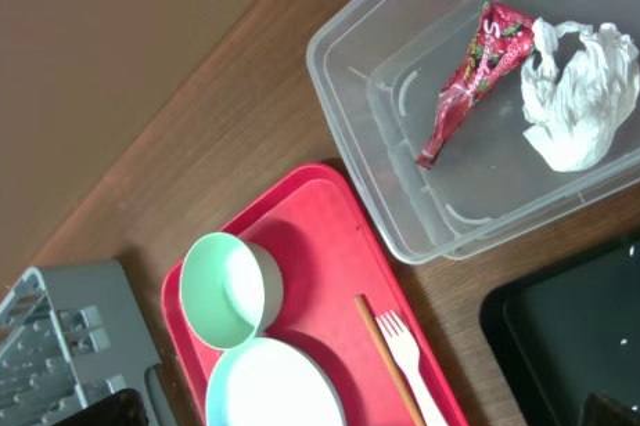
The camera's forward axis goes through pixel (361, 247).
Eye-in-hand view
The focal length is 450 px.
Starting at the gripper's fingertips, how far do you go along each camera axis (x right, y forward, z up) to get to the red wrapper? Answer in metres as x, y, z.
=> (0.108, 0.246, 0.192)
